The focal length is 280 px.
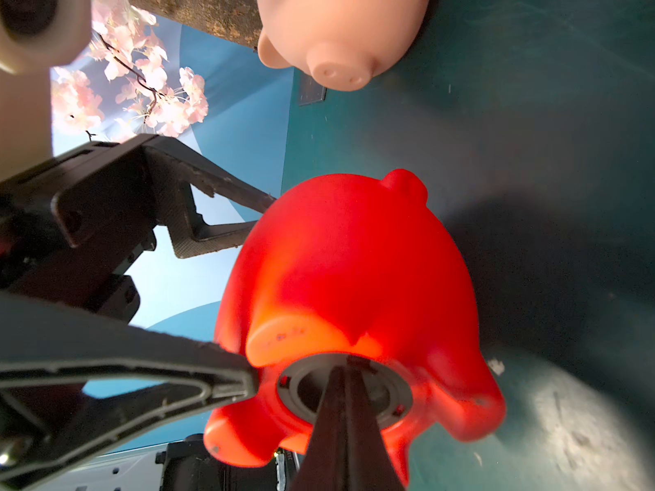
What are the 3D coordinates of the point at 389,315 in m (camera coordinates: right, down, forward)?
(0.018, 0.018, 0.078)

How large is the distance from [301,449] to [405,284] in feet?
0.247

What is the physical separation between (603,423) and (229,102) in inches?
23.25

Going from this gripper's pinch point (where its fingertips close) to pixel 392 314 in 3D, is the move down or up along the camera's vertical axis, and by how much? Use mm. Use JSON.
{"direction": "up", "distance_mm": 28}

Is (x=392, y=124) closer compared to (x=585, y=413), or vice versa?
(x=585, y=413)

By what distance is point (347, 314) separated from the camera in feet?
0.245

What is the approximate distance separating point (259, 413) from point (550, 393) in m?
0.099

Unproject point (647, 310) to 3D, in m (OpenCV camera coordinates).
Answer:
(0.086, 0.016, 0.071)

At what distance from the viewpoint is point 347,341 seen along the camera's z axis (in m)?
0.073

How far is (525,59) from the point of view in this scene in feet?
0.335

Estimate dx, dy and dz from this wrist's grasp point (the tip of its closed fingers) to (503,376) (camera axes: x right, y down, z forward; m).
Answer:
(0.065, 0.002, 0.010)

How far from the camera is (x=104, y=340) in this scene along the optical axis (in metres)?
0.083

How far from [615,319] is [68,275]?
0.191 meters

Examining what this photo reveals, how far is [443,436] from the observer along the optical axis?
13.4 cm

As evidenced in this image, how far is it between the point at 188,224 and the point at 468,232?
6.02 inches

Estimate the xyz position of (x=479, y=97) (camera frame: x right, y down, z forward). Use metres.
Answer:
(0.070, -0.064, 0.121)

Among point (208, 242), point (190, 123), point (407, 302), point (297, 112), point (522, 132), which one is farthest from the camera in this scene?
point (190, 123)

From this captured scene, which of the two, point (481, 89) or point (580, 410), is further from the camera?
point (481, 89)

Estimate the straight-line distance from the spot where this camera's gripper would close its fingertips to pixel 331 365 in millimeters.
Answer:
16

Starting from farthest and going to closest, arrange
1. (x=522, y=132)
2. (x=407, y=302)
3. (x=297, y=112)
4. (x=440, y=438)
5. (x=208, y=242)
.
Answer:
(x=297, y=112) → (x=208, y=242) → (x=440, y=438) → (x=522, y=132) → (x=407, y=302)

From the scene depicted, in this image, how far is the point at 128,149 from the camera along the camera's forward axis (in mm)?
141

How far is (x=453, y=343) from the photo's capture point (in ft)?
0.270

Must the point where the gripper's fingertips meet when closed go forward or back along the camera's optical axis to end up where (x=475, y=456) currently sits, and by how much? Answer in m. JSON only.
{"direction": "forward", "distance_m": 0.020}

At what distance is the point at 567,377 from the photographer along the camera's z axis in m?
0.088

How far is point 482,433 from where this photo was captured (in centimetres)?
8.2

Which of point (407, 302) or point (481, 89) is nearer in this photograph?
point (407, 302)

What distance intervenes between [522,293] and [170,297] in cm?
66.0
